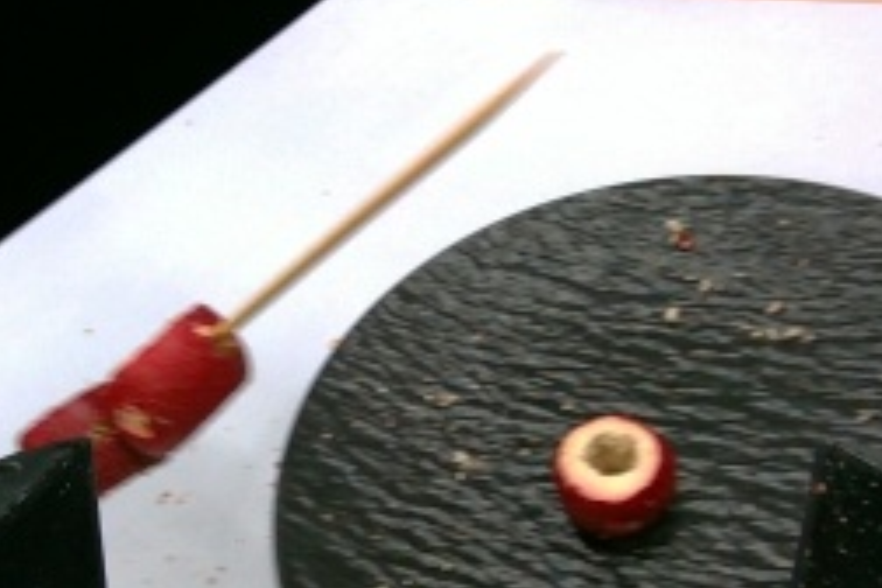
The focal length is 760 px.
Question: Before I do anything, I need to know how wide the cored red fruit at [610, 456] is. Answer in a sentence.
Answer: From the image, the width of the cored red fruit at [610, 456] is estimated at 2.8 centimeters.

